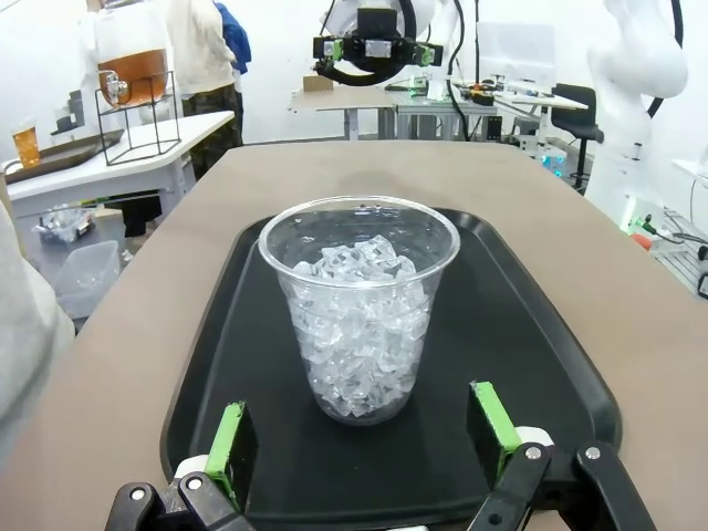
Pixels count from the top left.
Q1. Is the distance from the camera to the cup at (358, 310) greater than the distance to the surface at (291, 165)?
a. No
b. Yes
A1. a

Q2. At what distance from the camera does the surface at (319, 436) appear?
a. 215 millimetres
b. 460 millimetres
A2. a

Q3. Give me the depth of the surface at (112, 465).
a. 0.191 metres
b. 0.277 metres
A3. a

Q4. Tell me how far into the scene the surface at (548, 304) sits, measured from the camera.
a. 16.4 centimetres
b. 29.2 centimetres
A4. b

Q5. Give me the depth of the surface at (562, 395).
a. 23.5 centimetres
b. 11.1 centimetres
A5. a

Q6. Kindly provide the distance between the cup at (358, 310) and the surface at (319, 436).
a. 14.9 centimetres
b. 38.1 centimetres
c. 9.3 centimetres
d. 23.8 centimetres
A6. c

